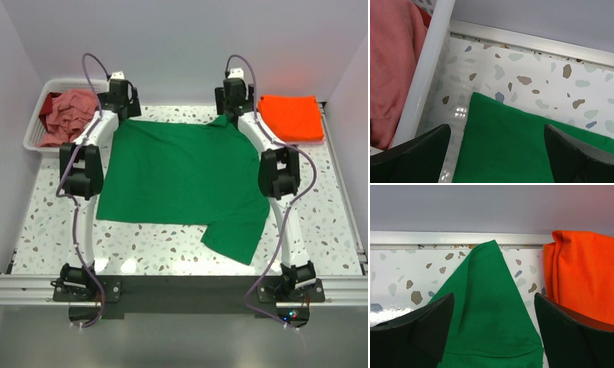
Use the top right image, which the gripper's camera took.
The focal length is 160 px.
1. Which way should the end effector shift to line up with the dusty pink t-shirt near (x=390, y=70), left or right?
left
2. What is the projected distance from the fingertips to the dusty pink t-shirt near (x=390, y=70) along the approach direction?
Approximately 41 mm.
